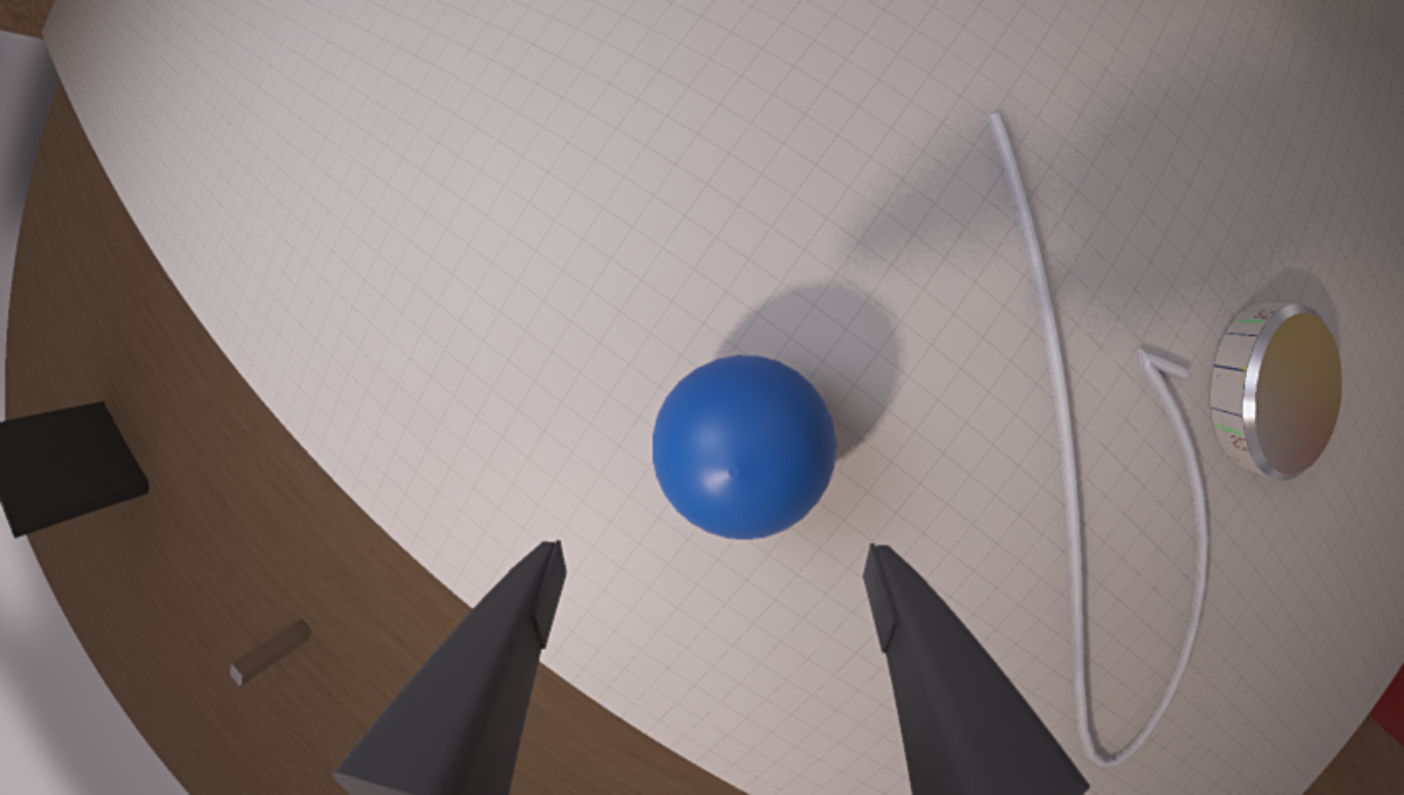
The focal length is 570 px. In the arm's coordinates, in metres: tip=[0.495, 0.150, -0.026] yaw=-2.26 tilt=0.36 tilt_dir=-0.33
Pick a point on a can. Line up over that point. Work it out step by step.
Can: pixel (1275, 390)
Where the gripper would land: (738, 495)
Gap right in the picture ≈ 0.244 m
Gap up in the picture ≈ 0.035 m
Picture right, in the arm's axes = (cos(yaw), sin(yaw)) = (cos(-2.26), sin(-2.26)) = (-0.636, -0.772)
Picture up, in the arm's axes = (-sin(yaw), cos(yaw)) = (0.772, -0.636)
Move = gap right · picture right + gap up · picture up = 0.244 · (-0.636, -0.772) + 0.035 · (0.772, -0.636) = (-0.128, -0.211) m
Goal = tip + move = (0.495, 0.150) + (-0.128, -0.211) = (0.367, -0.061) m
Distance to move = √((-0.128)² + (-0.211)²) = 0.247 m
Lined up before moving (within 0.02 m)? 0.247 ≥ 0.02, so no
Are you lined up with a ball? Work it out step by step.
Ball: pixel (744, 448)
Where the gripper would land: (738, 495)
Gap right in the picture ≈ 0.001 m
Gap up in the picture ≈ 0.015 m
Picture right, in the arm's axes = (cos(yaw), sin(yaw)) = (cos(-2.26), sin(-2.26)) = (-0.636, -0.772)
Picture up, in the arm's axes = (-sin(yaw), cos(yaw)) = (0.772, -0.636)
Move = gap right · picture right + gap up · picture up = 0.001 · (-0.636, -0.772) + 0.015 · (0.772, -0.636) = (0.011, -0.010) m
Goal = tip + move = (0.495, 0.150) + (0.011, -0.010) = (0.506, 0.140) m
Distance to move = √(0.011² + (-0.010)²) = 0.015 m
Lined up (within 0.02 m)? 0.015 < 0.02, so yes
